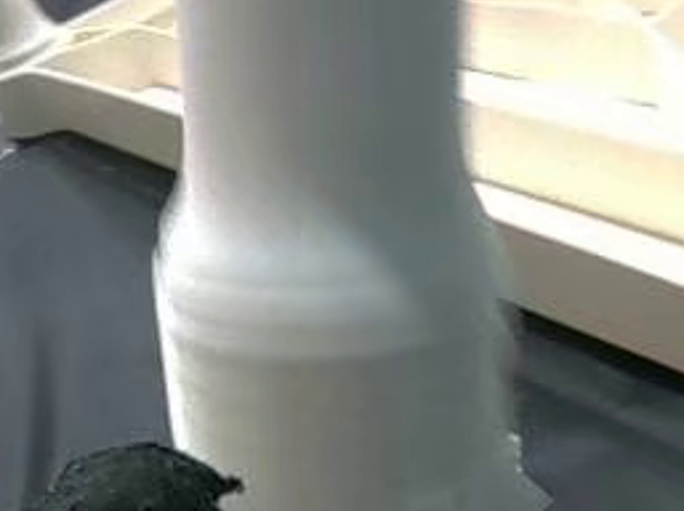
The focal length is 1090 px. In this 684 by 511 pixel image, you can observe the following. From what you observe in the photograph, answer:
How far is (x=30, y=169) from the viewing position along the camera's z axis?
0.50 metres

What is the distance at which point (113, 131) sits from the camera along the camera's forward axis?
0.47 meters

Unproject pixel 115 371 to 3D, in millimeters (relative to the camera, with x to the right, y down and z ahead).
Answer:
(-72, 38, 346)

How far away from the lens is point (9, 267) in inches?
16.93

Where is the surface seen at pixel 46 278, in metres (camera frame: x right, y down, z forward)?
(-0.110, 0.010, 0.413)

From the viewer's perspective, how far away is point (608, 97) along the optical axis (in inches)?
13.61

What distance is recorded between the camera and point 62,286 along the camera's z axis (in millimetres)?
403

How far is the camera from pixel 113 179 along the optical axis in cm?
46.0

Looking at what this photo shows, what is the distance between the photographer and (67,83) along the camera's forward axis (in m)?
0.49

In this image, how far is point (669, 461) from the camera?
0.23 metres

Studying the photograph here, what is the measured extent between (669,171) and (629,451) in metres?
0.07

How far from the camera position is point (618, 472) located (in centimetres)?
23.4

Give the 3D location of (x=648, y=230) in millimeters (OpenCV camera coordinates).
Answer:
(75, -6, 258)
